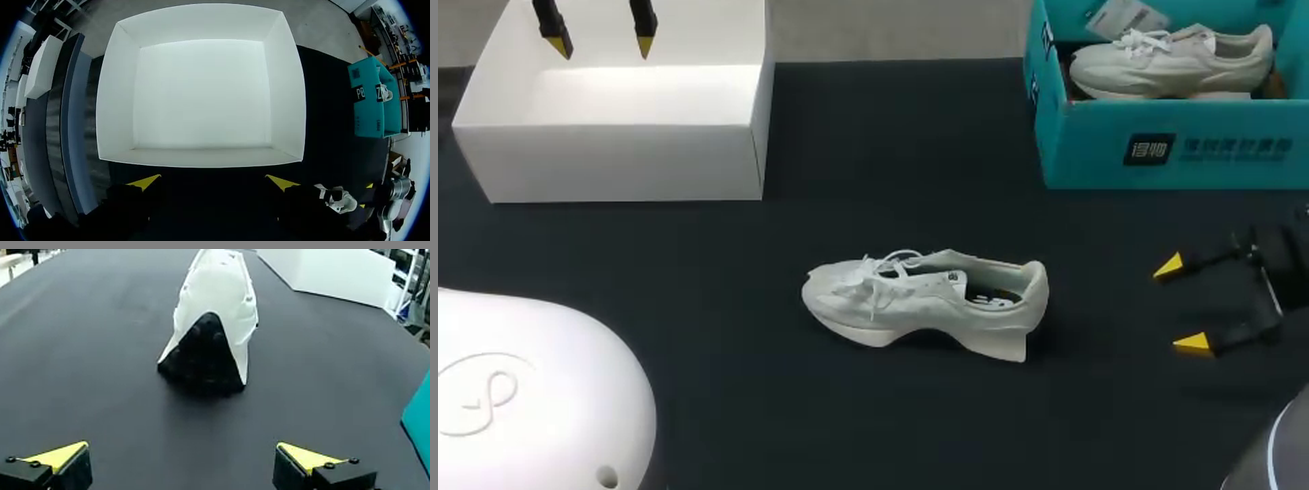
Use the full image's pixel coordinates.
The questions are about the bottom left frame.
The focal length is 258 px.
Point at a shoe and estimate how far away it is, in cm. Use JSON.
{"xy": [211, 319], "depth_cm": 21.0}
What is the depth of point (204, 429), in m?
0.210
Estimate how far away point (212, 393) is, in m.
0.248
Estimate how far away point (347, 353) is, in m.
0.336
